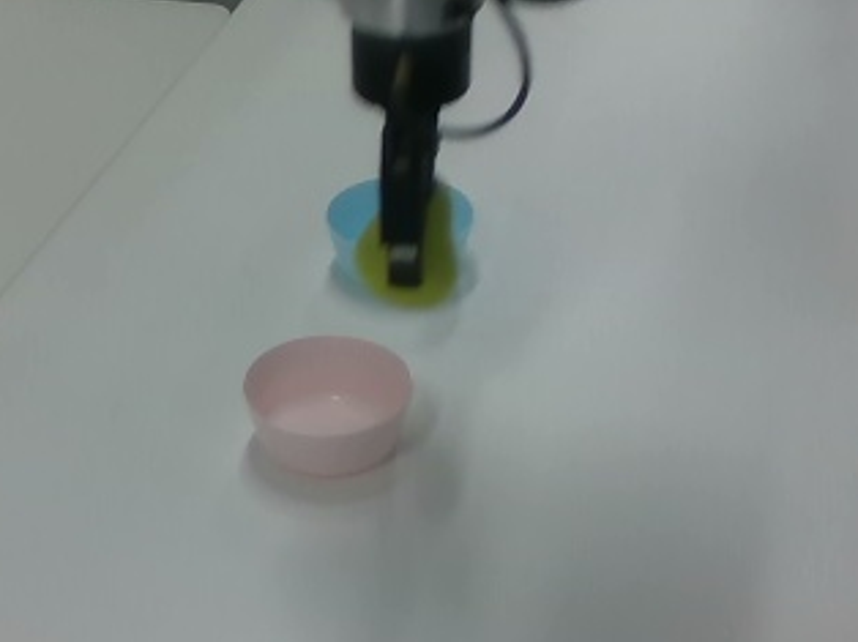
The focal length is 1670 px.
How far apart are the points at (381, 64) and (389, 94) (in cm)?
1.9
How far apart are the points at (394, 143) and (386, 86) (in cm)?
3.6
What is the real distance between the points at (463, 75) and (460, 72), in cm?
0.4
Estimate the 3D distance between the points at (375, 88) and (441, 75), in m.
0.040
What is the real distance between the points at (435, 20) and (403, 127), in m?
0.074
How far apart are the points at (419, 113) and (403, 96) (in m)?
0.015
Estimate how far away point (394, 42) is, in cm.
98.6
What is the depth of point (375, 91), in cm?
101.1
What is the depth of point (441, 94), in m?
1.004
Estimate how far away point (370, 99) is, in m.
1.017
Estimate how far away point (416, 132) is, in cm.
101.4
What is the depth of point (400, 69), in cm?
99.4
